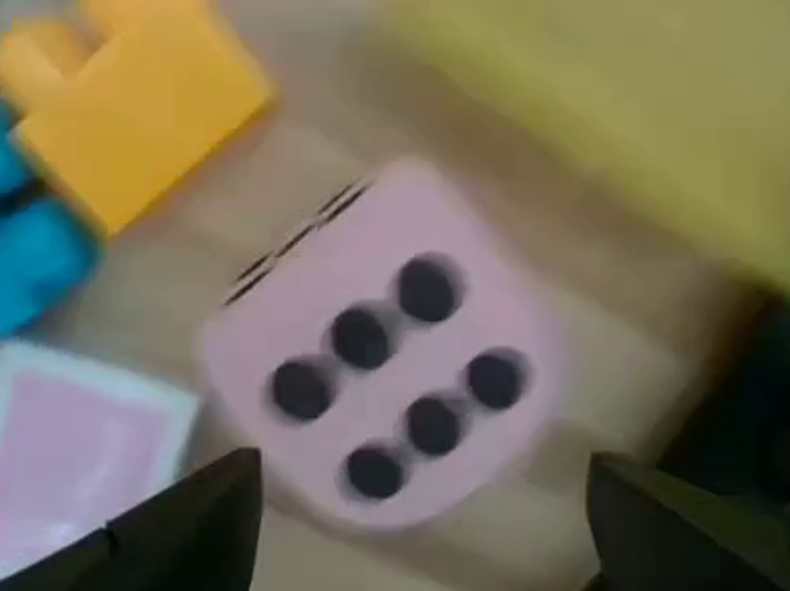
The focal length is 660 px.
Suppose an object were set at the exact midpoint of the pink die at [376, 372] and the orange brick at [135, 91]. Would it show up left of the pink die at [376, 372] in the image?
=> yes
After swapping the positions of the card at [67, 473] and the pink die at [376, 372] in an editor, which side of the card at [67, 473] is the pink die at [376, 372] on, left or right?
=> left
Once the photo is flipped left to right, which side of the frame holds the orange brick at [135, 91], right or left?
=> right
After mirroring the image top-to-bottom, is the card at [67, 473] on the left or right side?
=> left
